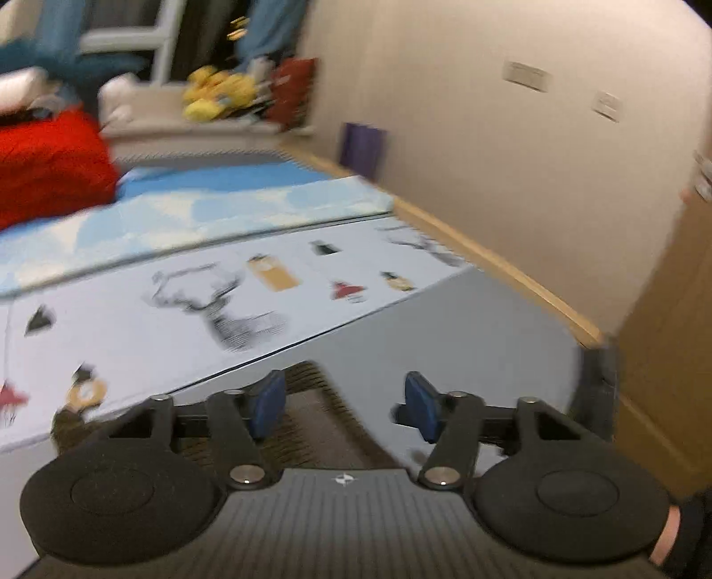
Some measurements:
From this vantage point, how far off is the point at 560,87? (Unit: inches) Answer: About 32.2 inches.
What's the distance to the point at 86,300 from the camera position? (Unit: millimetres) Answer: About 429 millimetres.
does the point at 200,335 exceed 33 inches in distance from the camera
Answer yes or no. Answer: No.
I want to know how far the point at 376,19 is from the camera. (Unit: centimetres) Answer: About 123.3 centimetres.
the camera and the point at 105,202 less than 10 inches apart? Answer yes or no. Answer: No.
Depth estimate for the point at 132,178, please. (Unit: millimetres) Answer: About 829 millimetres.
